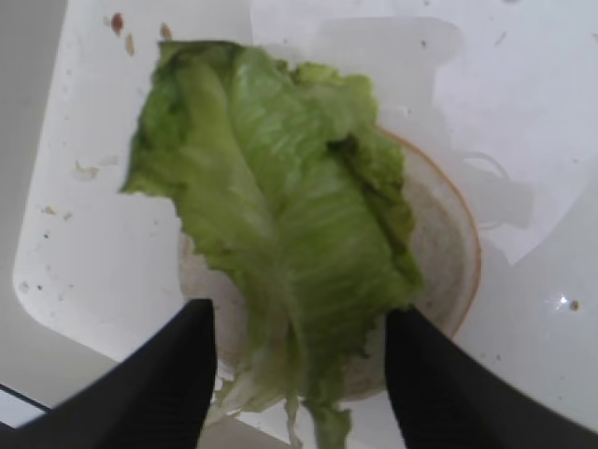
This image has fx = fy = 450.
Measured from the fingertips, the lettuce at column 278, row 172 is 45 millimeters away.
